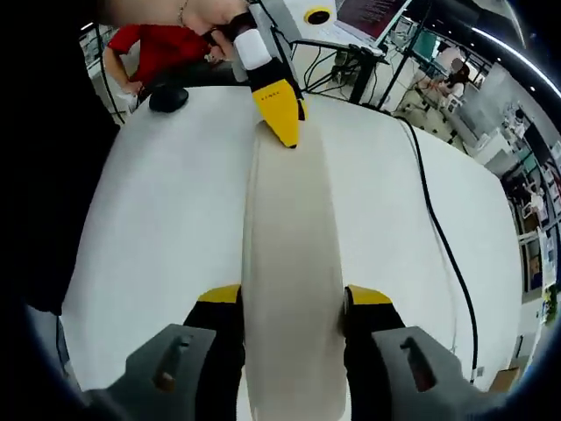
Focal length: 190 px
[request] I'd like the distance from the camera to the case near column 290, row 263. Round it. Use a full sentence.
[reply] The case near column 290, row 263 lies at roughly 4 inches from the camera.
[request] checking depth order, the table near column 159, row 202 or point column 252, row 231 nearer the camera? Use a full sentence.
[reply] Weighing the table near column 159, row 202 against point column 252, row 231 for camera distance, the nearer is point column 252, row 231.
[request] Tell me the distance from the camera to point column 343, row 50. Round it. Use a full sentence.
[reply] Point column 343, row 50 lies at roughly 10 inches from the camera.
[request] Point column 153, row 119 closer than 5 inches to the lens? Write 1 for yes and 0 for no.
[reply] 0
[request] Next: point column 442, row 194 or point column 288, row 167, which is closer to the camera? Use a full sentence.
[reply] From the camera's viewpoint, the closer of point column 442, row 194 and point column 288, row 167 is point column 288, row 167.
